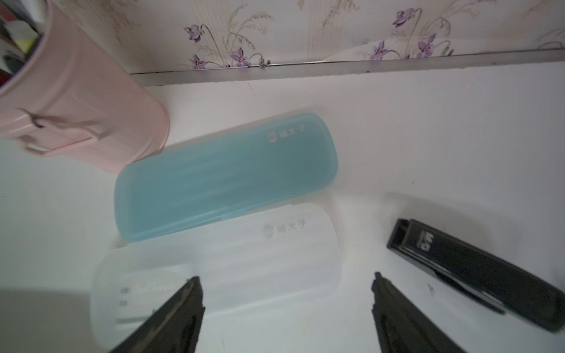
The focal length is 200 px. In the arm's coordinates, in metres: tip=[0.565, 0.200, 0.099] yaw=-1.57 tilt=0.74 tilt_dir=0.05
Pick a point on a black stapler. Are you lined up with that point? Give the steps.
Black stapler: at (474, 274)
Spot straight below the gripper: (288, 264)
Offset right in the picture ≈ 0.134 m
Offset up in the picture ≈ -0.002 m
Picture right, in the arm's axes = (cos(yaw), sin(yaw)) = (cos(-1.57), sin(-1.57)) = (0.001, -1.000)
Picture up, in the arm's axes = (-sin(yaw), cos(yaw)) = (1.000, 0.001)
Move = offset right · picture right + offset up · picture up = 0.134 · (0.001, -1.000) + (-0.002) · (1.000, 0.001) = (-0.002, -0.134) m
New position = tip + move = (0.565, 0.200) + (-0.002, -0.134) = (0.563, 0.066) m
Length of the move = √((-0.002)² + (-0.134)²) = 0.134 m
Lined up (within 0.02 m)? 0.134 ≥ 0.02, so no
